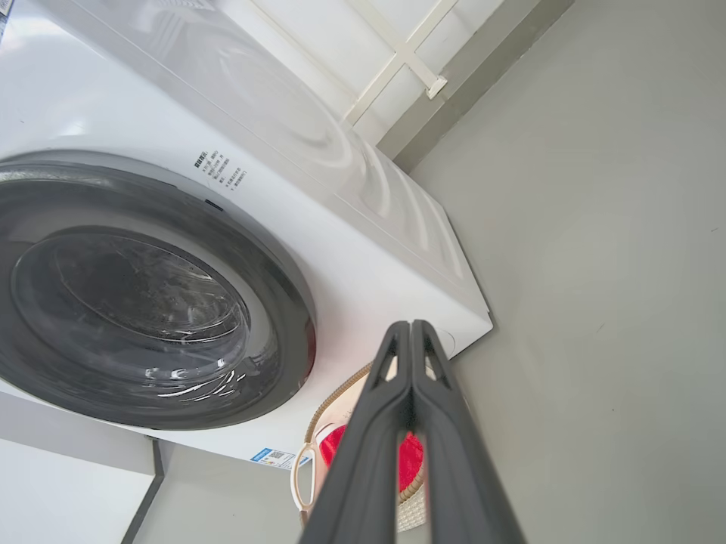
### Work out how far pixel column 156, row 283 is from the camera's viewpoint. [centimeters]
56.0cm

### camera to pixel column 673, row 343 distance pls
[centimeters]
37.9cm

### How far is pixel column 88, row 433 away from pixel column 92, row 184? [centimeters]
170.2cm

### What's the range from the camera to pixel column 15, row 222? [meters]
0.419m

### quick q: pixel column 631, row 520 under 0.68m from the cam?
Yes

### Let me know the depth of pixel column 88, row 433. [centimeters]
161.3cm

